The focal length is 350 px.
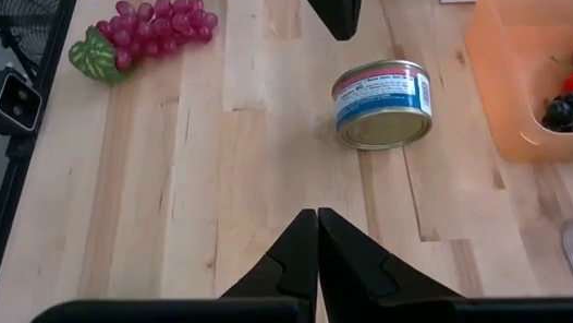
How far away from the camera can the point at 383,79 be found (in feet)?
0.912

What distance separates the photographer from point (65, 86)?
383mm

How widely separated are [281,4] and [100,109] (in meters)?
0.237

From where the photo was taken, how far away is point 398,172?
1.088 ft

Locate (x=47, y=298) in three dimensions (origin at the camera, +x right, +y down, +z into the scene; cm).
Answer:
(-19.8, 11.3, 29.1)

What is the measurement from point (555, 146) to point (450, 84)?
4.63 inches

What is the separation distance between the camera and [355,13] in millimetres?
225

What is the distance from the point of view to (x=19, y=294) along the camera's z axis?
0.961 ft

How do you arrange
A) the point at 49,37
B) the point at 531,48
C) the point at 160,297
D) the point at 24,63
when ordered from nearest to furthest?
the point at 160,297
the point at 531,48
the point at 49,37
the point at 24,63

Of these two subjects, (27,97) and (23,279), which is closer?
(23,279)

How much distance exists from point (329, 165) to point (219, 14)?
232 millimetres

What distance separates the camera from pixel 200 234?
311 mm

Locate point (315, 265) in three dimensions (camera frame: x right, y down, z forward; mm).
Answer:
(6, 21, 72)

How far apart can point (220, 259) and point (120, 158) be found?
0.142 metres

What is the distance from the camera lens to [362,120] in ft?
0.930

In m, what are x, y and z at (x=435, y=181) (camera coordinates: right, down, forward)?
(0.138, 0.019, 0.327)

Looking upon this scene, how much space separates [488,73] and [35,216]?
1.470ft

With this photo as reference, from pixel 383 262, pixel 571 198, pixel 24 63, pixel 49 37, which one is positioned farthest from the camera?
pixel 24 63

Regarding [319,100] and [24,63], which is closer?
[319,100]

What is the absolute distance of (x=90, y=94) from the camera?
378 mm

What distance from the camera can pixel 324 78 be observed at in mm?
381

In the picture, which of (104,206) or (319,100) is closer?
(104,206)

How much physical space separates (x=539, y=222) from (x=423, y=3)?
0.902ft
